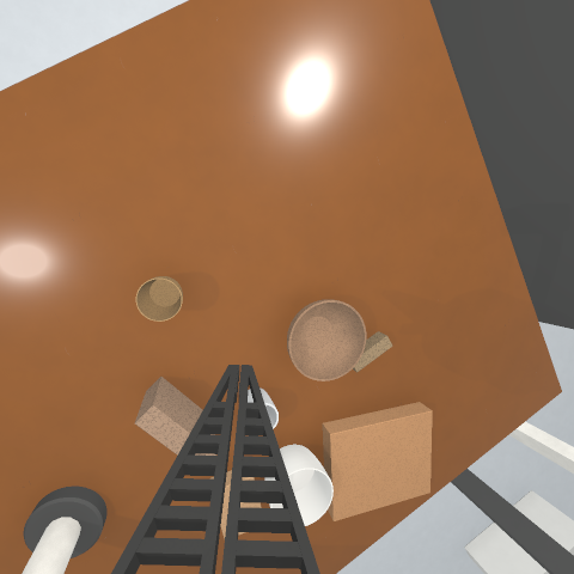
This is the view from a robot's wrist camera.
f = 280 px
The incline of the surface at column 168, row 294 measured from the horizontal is 0°.
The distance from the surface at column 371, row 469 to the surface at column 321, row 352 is 20.7 centimetres.
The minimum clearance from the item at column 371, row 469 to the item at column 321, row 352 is 9.3 centimetres.
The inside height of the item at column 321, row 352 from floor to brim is 3.9 centimetres.
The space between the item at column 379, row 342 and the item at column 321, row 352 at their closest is 0.8 centimetres.
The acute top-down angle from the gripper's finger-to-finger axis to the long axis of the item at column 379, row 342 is 33°.
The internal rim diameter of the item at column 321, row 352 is 10.7 centimetres.
